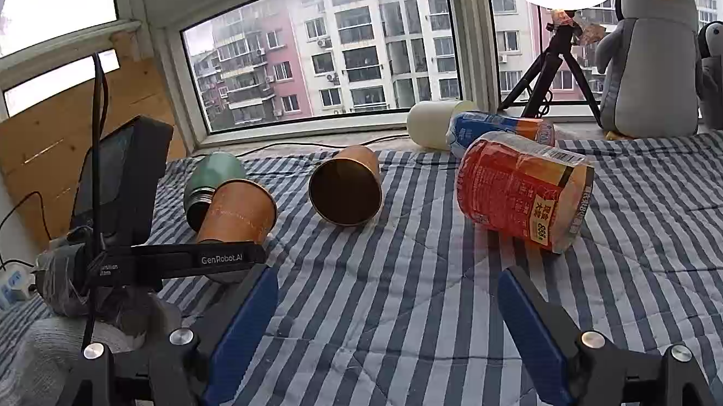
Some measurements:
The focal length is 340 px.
Operator: I need the width of the brown paper cup near (346, 182).
A. 15.7 centimeters
B. 7.4 centimeters
C. 10.8 centimeters
D. 22.8 centimeters
Robot: B
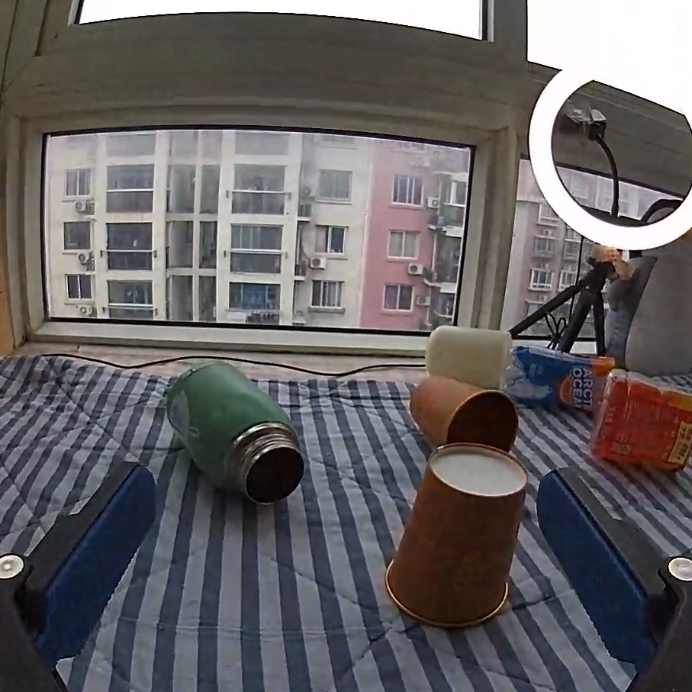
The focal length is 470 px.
Operator: I need the width of the green flask.
A. 7.3 centimeters
B. 4.0 centimeters
C. 2.2 centimeters
Robot: A
